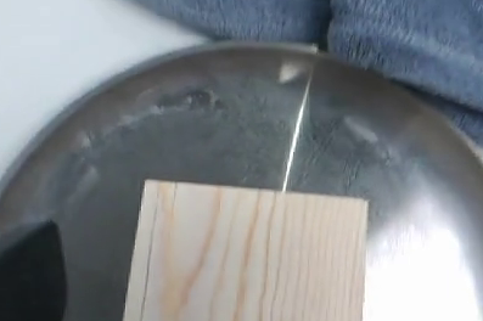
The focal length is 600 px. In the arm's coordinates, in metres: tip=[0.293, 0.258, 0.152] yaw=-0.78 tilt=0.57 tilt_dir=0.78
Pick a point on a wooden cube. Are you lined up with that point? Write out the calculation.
Wooden cube: pixel (243, 310)
Spot straight below the gripper: (269, 281)
Error right in the picture ≈ -0.008 m
Error up in the picture ≈ -0.009 m
Picture right, in the arm's axes = (cos(yaw), sin(yaw)) = (cos(-0.78), sin(-0.78)) = (0.711, -0.703)
Picture up, in the arm's axes = (-sin(yaw), cos(yaw)) = (0.703, 0.711)
Move = error right × picture right + error up × picture up = -0.008 × (0.711, -0.703) + (-0.009) × (0.703, 0.711) = (-0.012, -0.001) m
Target = tip + move = (0.293, 0.258) + (-0.012, -0.001) = (0.281, 0.257) m
Length of the move = √((-0.012)² + (-0.001)²) = 0.012 m
Lined up (within 0.02 m)? 0.012 < 0.02, so yes
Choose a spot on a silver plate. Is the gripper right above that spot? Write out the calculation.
Silver plate: pixel (177, 122)
Spot straight below the gripper: (269, 281)
Error right in the picture ≈ -0.043 m
Error up in the picture ≈ 0.071 m
Picture right, in the arm's axes = (cos(yaw), sin(yaw)) = (cos(-0.78), sin(-0.78)) = (0.711, -0.703)
Picture up, in the arm's axes = (-sin(yaw), cos(yaw)) = (0.703, 0.711)
Move = error right × picture right + error up × picture up = -0.043 × (0.711, -0.703) + 0.071 × (0.703, 0.711) = (0.019, 0.081) m
Target = tip + move = (0.293, 0.258) + (0.019, 0.081) = (0.312, 0.339) m
Length of the move = √(0.019² + 0.081²) = 0.083 m
Lined up (within 0.02 m)? 0.083 ≥ 0.02, so no
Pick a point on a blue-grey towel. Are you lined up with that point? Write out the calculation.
Blue-grey towel: pixel (432, 6)
Spot straight below the gripper: (269, 281)
Error right in the picture ≈ 0.068 m
Error up in the picture ≈ 0.113 m
Picture right, in the arm's axes = (cos(yaw), sin(yaw)) = (cos(-0.78), sin(-0.78)) = (0.711, -0.703)
Picture up, in the arm's axes = (-sin(yaw), cos(yaw)) = (0.703, 0.711)
Move = error right × picture right + error up × picture up = 0.068 × (0.711, -0.703) + 0.113 × (0.703, 0.711) = (0.128, 0.033) m
Target = tip + move = (0.293, 0.258) + (0.128, 0.033) = (0.421, 0.291) m
Length of the move = √(0.128² + 0.033²) = 0.132 m
Lined up (within 0.02 m)? 0.132 ≥ 0.02, so no
